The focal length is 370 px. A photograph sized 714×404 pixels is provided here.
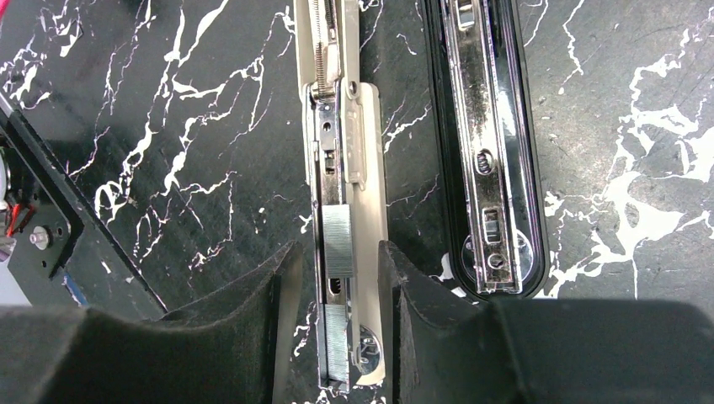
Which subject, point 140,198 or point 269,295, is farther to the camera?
point 140,198

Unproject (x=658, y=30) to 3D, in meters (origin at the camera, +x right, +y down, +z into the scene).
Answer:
(0.110, -0.064, 0.132)

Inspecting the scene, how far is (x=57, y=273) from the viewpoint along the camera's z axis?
0.306 metres

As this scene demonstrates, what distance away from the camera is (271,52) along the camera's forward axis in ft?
0.651

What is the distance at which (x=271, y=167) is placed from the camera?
8.12 inches

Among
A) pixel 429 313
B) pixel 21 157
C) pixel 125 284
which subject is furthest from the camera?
pixel 21 157

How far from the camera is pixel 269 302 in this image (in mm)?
93

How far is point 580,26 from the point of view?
5.57 inches

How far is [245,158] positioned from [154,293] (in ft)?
0.421

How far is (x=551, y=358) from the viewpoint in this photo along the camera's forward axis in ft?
0.102

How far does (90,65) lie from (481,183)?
28.3 cm

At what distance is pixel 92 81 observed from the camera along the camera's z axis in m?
0.260

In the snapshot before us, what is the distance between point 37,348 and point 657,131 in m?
0.179

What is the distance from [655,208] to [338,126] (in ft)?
0.421

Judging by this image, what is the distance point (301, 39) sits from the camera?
16.1cm

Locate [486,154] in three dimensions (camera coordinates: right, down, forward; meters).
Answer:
(0.048, -0.019, 0.135)

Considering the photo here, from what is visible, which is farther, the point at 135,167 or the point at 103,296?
the point at 103,296

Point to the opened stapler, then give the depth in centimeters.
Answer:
[370,126], 17.1 centimeters
